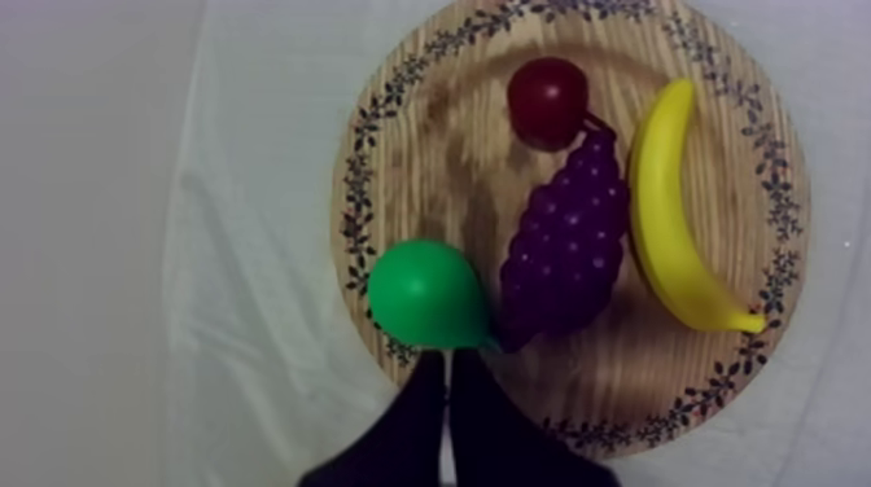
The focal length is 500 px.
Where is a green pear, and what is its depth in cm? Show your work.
Location: (428, 294)
Endpoints: (367, 299), (482, 290)
Size in pixels = √((482 − 367)² + (299 − 290)²) = 115 px
True size ≈ 7.1 cm
Distance from the camera = focal length × true size ÷ size in pixels = 500 × 7.1 ÷ 115 = 30.9 cm
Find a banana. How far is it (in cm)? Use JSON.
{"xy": [681, 209], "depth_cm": 25.8}
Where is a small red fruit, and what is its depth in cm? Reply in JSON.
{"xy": [547, 102], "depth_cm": 27.2}
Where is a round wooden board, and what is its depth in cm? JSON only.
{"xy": [428, 156], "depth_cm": 34.7}
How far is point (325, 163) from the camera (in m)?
0.387
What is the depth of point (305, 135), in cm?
39.3
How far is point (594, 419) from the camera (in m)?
0.314
